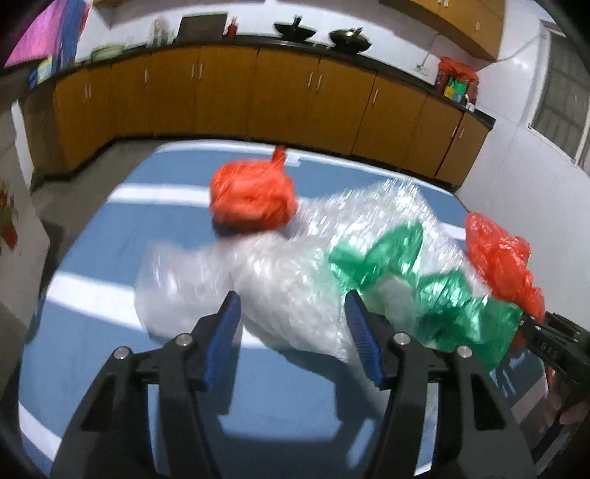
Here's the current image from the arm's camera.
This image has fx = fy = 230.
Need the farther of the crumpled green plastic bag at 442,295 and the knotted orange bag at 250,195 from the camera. knotted orange bag
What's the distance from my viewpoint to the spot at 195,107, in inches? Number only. 47.4
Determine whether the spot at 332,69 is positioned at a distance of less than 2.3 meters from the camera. Yes.
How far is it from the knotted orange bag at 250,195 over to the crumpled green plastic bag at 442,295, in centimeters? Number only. 13.2
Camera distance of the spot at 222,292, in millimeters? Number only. 126
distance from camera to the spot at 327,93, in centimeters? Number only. 119.1
